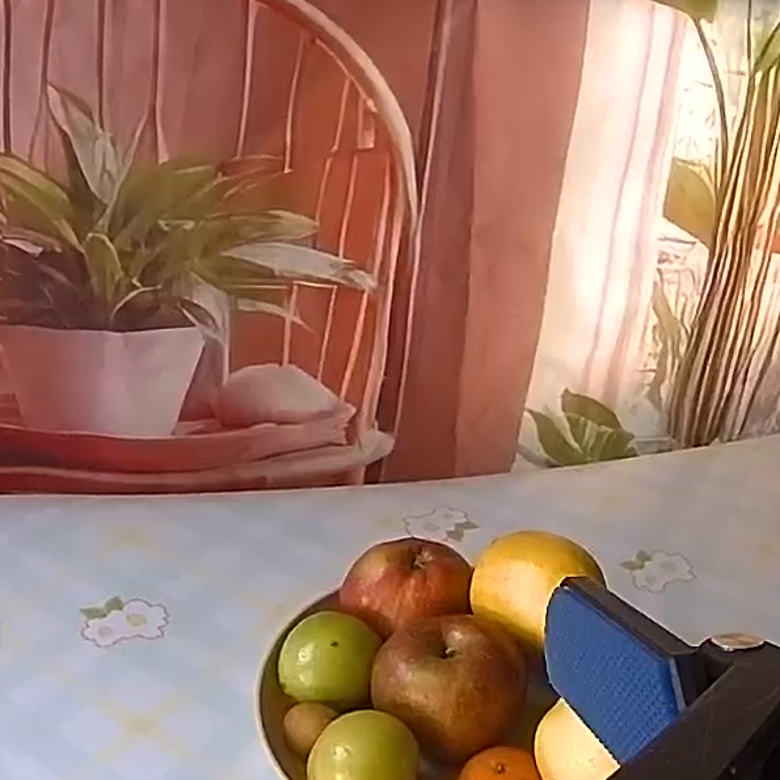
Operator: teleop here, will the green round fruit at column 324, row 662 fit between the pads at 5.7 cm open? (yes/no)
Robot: Yes
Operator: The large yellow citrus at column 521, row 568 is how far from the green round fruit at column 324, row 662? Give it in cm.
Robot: 9.5 cm
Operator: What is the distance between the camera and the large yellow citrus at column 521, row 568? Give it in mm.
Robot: 412 mm
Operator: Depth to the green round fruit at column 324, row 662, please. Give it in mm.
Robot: 413 mm
